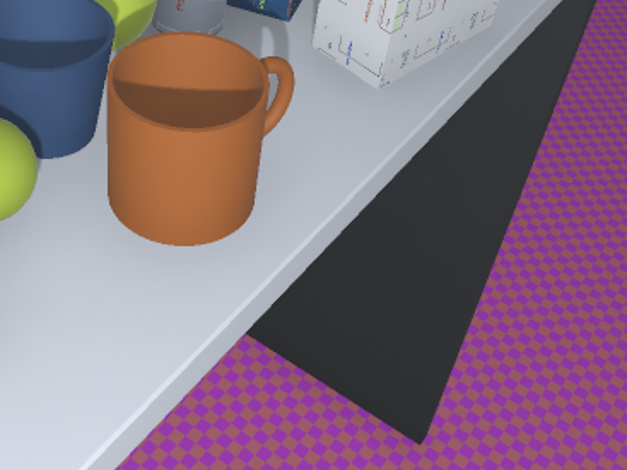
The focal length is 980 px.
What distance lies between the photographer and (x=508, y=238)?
1765mm

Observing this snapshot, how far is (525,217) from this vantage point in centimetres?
180.8

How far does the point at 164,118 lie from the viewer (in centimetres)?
58.4

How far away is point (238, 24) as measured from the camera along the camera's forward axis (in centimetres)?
70.3

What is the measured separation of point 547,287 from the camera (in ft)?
5.560

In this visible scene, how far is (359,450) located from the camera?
1424mm

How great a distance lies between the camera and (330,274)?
4.386 ft

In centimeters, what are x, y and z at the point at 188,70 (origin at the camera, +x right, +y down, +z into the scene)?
(-7.3, -9.6, 56.2)

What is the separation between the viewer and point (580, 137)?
1.994 metres

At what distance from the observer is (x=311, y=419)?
1.447 meters
